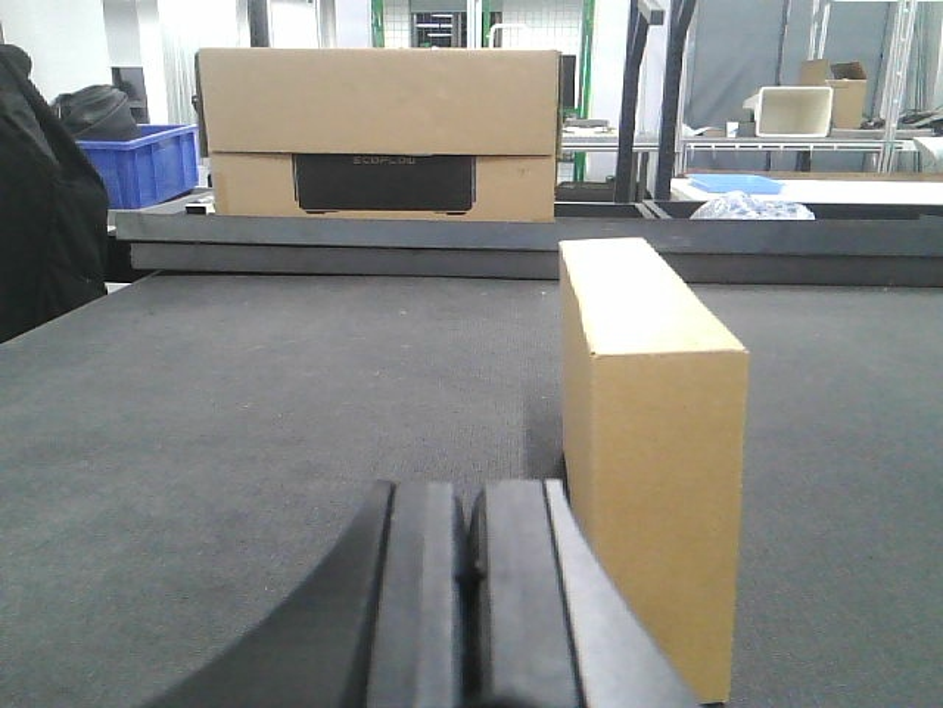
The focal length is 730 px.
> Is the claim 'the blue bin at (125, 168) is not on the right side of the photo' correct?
Yes.
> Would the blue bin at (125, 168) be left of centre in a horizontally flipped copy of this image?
No.
